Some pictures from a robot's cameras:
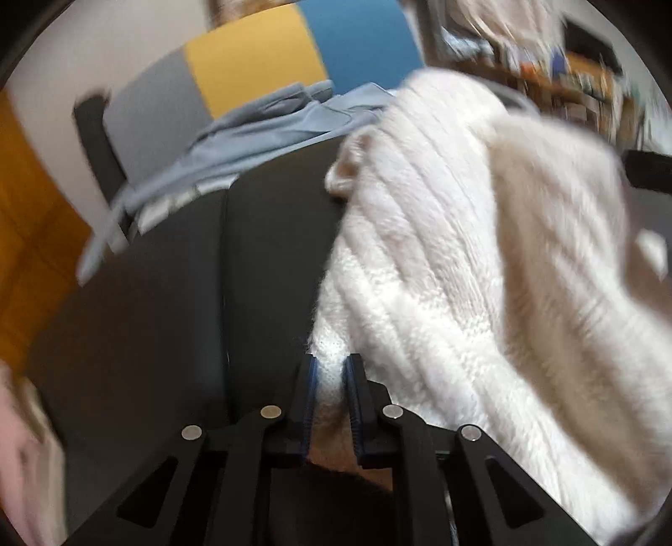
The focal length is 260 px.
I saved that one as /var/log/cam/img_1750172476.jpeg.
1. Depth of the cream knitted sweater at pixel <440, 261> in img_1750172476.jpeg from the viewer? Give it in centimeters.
The camera is 11.0 centimetres from the cream knitted sweater at pixel <440, 261> in img_1750172476.jpeg.
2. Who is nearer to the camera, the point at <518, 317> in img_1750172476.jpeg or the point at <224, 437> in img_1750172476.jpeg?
Closer: the point at <224, 437> in img_1750172476.jpeg
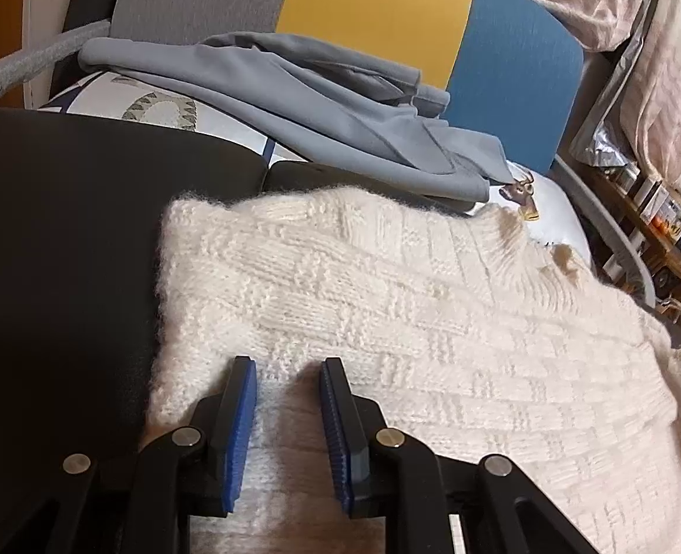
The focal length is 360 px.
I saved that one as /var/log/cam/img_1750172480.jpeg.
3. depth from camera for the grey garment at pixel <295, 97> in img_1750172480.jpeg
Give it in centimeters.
The grey garment at pixel <295, 97> in img_1750172480.jpeg sits about 49.9 centimetres away.
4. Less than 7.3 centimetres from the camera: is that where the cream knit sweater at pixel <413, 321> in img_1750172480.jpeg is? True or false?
False
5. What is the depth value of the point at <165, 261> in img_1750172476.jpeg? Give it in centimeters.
Estimated at 23.3 centimetres.
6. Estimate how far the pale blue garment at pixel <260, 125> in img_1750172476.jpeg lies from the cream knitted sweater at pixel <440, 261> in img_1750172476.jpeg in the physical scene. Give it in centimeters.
About 64.7 centimetres.
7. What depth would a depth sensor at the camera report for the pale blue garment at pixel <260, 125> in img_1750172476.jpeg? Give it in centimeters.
Close to 54.6 centimetres.
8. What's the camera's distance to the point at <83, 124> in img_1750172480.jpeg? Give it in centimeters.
The point at <83, 124> in img_1750172480.jpeg sits about 21.0 centimetres away.
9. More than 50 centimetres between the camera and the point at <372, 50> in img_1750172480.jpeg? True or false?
True
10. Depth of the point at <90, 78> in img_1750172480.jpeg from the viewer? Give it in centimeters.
Its depth is about 43.0 centimetres.
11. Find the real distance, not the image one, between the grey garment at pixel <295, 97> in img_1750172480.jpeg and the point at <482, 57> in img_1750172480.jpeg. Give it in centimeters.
I get 48.0 centimetres.
